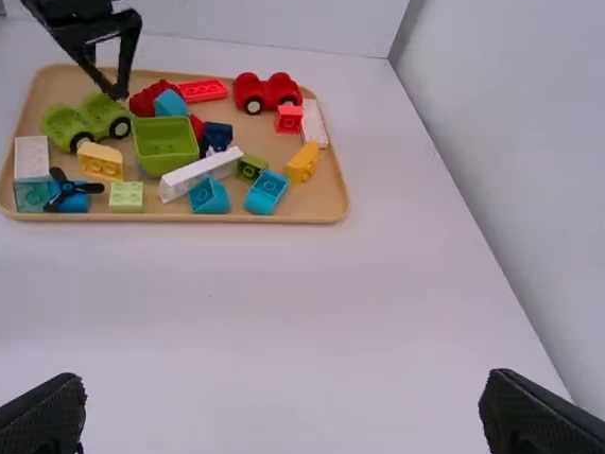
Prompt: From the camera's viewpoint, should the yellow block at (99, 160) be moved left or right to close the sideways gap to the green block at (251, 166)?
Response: Right

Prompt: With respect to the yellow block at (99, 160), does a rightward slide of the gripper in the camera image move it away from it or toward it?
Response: Away from it

